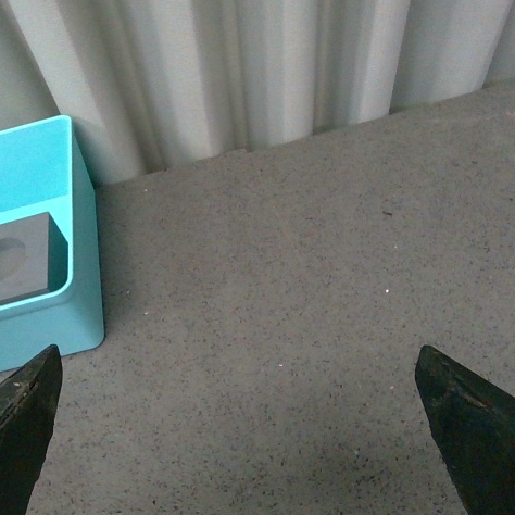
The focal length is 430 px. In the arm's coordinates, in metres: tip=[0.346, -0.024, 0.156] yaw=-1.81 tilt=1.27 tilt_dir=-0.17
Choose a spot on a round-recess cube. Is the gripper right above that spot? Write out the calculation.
Round-recess cube: pixel (1, 266)
Where the gripper would land: below the picture
Offset right in the picture ≈ -0.211 m
Offset up in the picture ≈ 0.195 m
Picture right, in the arm's axes = (cos(yaw), sin(yaw)) = (cos(-1.81), sin(-1.81)) = (-0.237, -0.972)
Picture up, in the arm's axes = (-sin(yaw), cos(yaw)) = (0.972, -0.237)
Move = offset right × picture right + offset up × picture up = -0.211 × (-0.237, -0.972) + 0.195 × (0.972, -0.237) = (0.240, 0.159) m
New position = tip + move = (0.346, -0.024) + (0.240, 0.159) = (0.586, 0.135) m
Length of the move = √(0.240² + 0.159²) = 0.288 m
Lined up (within 0.02 m)? 0.288 ≥ 0.02, so no
